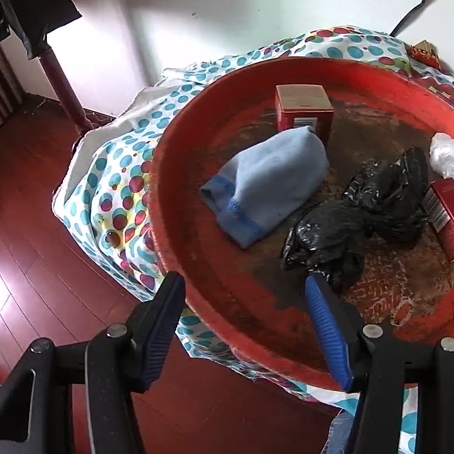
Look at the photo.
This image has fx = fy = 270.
What distance separates the round red tray from the camera?
A. 26 millimeters
B. 94 millimeters
C. 50 millimeters
D. 178 millimeters
Answer:
D. 178 millimeters
The light blue cloth less wide than 100 millimeters?
A. No
B. Yes
Answer:
B. Yes
What depth does the camera see the light blue cloth at?
A. 112 millimeters
B. 332 millimeters
C. 193 millimeters
D. 65 millimeters
Answer:
C. 193 millimeters
